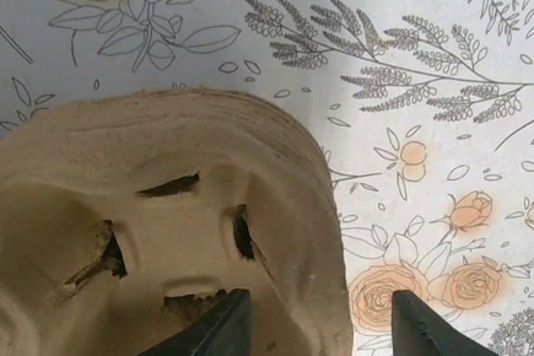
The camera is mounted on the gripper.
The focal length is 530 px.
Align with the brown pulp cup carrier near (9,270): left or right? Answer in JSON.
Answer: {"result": "left"}
